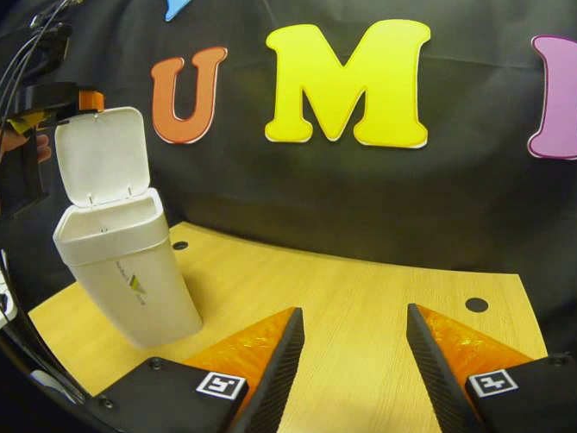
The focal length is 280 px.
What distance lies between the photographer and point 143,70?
71.9cm

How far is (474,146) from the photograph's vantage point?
41.1 centimetres

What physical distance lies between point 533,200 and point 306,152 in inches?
20.13

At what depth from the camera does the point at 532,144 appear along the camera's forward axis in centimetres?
34.7

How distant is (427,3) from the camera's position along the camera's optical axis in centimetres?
33.7

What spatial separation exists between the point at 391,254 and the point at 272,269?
301 millimetres

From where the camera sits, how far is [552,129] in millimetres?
311

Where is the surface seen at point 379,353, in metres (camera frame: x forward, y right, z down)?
(0.416, 0.144, 0.281)

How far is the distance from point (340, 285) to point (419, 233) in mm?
227

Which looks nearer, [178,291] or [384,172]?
[178,291]

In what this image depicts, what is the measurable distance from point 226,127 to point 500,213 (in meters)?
0.68

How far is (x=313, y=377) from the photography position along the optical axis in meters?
0.39

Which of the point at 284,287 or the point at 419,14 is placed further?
the point at 284,287

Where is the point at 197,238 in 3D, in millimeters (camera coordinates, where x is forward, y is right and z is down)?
(851, -294, 82)

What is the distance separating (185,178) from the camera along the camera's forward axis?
2.574 ft

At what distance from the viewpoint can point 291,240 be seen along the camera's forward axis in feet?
2.45

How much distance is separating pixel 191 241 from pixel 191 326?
0.41m

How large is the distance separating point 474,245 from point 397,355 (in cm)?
34.3

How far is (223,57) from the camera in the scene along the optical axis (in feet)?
1.89

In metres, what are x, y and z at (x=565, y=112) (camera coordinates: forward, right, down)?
(0.279, 0.507, -0.219)
